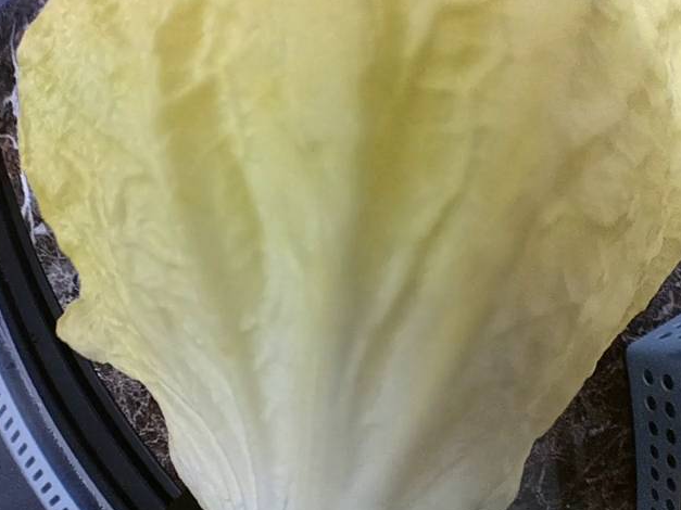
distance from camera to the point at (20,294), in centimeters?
18.8 centimeters
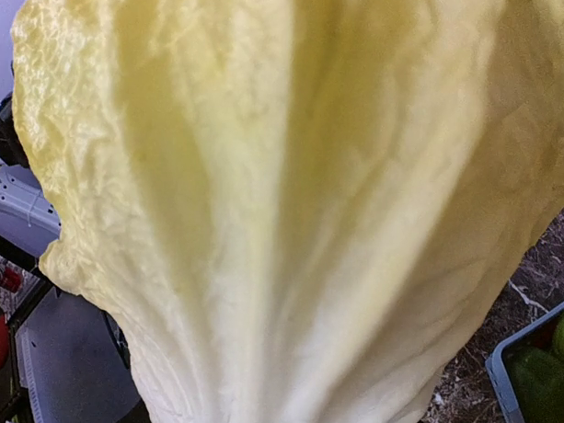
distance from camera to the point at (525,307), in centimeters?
29.0 centimeters
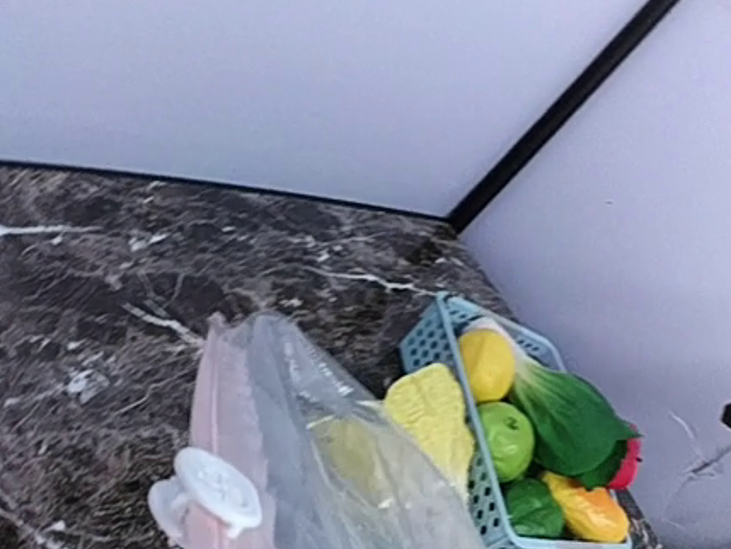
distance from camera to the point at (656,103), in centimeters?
84.5 centimeters
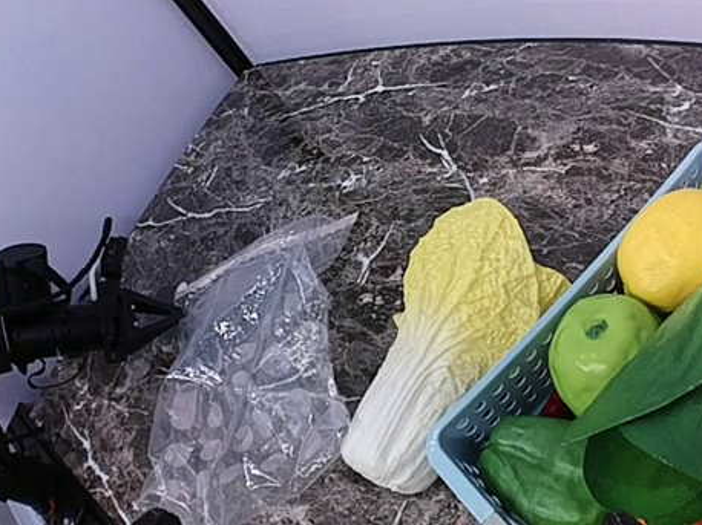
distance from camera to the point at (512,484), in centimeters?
26.7 centimeters
